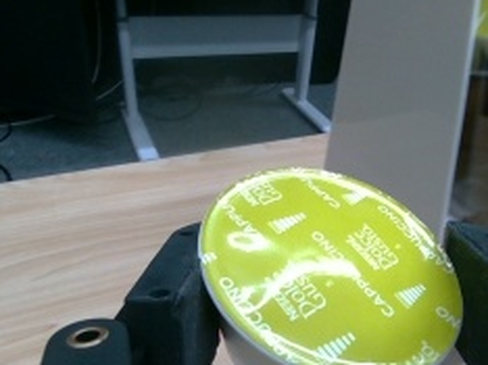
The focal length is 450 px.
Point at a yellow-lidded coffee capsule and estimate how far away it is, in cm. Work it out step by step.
Location: (330, 272)
Opposite edges: (211, 208), (451, 345)
Size in the image = √((451 - 211)² + (345 - 208)²) = 276 px
True size ≈ 4.7 cm
Distance = focal length × true size / size in the image = 450 × 4.7 / 276 = 7.7 cm
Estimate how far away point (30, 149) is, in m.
1.554
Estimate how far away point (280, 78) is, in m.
2.247
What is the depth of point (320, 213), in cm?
8.3
